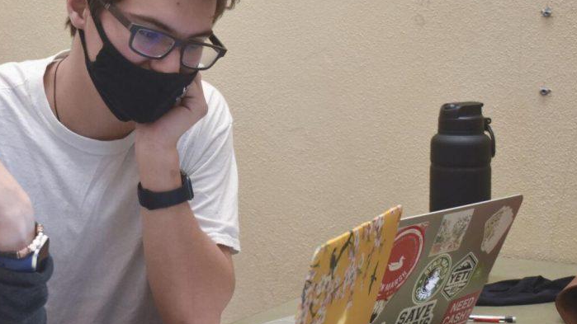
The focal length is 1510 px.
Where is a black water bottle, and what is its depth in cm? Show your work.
Pixel: (461, 157)
Edges: (455, 207), (468, 102)
Size in pixels = √((468 − 455)² + (207 − 102)²) = 106 px
Actual size ≈ 13.4 cm
Distance from the camera = focal length × actual size / size in pixels = 1510 × 13.4 / 106 = 190.9 cm
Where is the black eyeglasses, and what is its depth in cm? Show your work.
Pixel: (169, 44)
Edges: (97, 2), (218, 59)
Size in pixels = √((218 − 97)² + (59 − 2)²) = 134 px
Actual size ≈ 14.6 cm
Distance from the camera = focal length × actual size / size in pixels = 1510 × 14.6 / 134 = 164.5 cm
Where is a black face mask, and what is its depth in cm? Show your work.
Pixel: (132, 83)
Edges: (79, 40), (172, 107)
Size in pixels = √((172 − 79)² + (107 − 40)²) = 115 px
Actual size ≈ 12.6 cm
Distance from the camera = focal length × actual size / size in pixels = 1510 × 12.6 / 115 = 165.4 cm
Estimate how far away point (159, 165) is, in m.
1.697
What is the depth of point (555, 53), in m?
2.125
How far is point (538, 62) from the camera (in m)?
2.135
